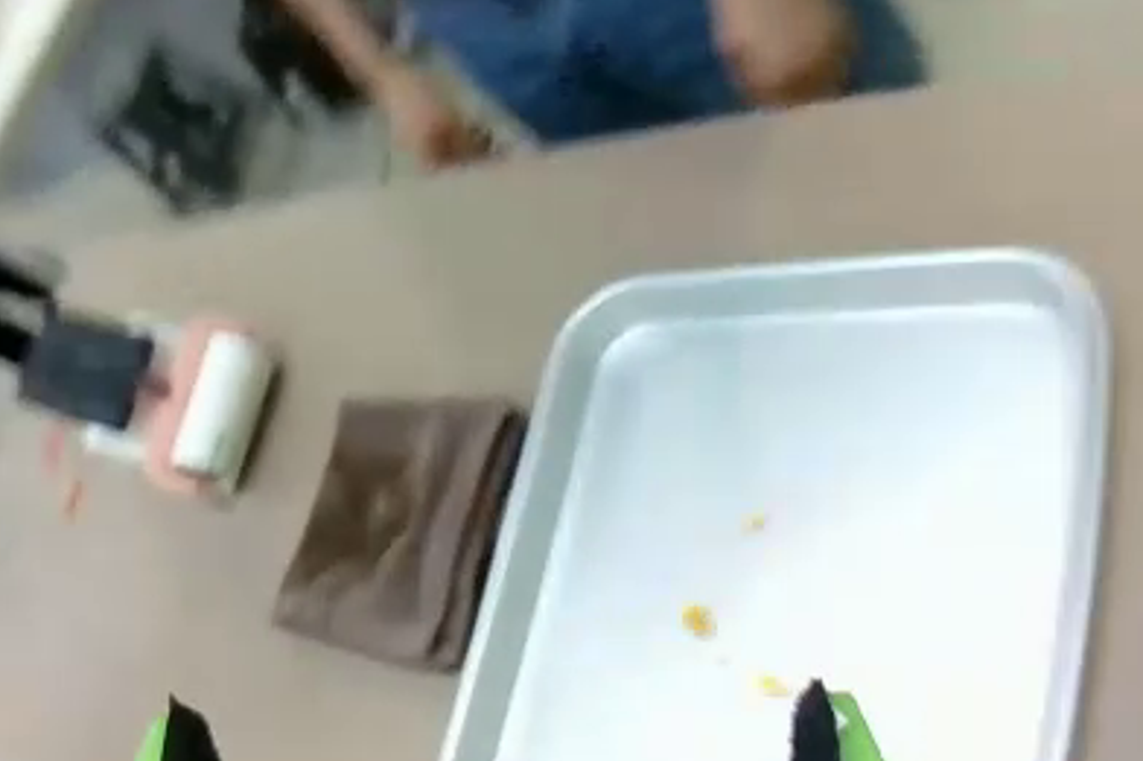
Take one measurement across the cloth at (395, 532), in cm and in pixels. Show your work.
Physical size ≈ 15.7 cm
Edge pixels: (364, 654), (429, 403)
Apparent size = sqrt((429 - 364)^2 + (654 - 403)^2) = 259 px
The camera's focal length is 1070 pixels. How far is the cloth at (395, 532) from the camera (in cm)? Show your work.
Distance from the camera = focal length * physical size / apparent size = 1070 * 15.7 / 259 = 64.9 cm
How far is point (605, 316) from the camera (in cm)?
58.8
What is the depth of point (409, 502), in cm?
62.9
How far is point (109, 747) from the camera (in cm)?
74.9
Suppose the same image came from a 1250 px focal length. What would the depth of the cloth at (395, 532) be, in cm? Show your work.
Distance from the camera = focal length * physical size / apparent size = 1250 * 15.7 / 259 = 75.8 cm
